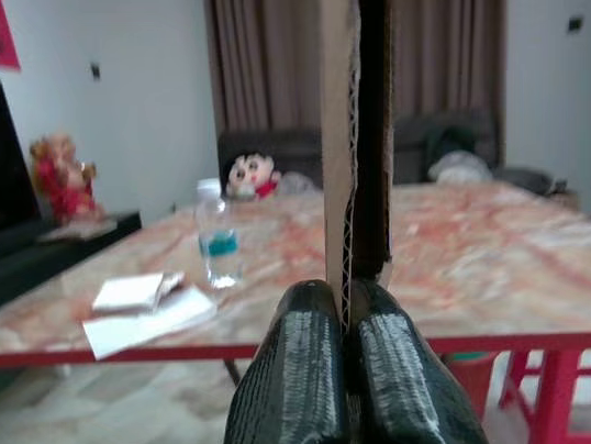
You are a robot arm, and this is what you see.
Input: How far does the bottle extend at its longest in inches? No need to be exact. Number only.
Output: 5
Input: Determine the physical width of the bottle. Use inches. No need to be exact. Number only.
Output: 2
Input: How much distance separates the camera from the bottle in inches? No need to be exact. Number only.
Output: 22
